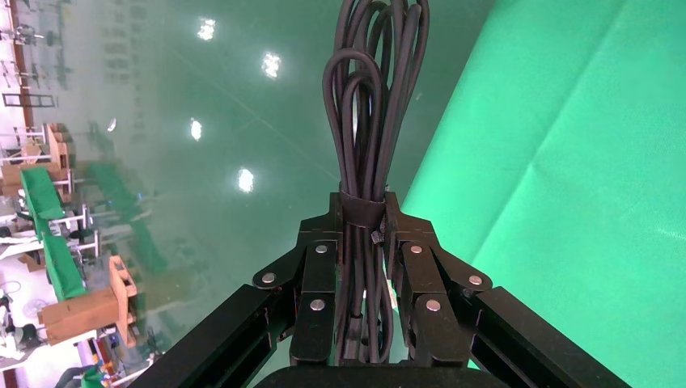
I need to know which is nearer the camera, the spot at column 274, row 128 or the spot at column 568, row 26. The spot at column 568, row 26.
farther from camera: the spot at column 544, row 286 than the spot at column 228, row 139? No.
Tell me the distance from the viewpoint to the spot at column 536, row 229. 36.6 cm.
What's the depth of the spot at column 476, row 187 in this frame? 39.4 cm.
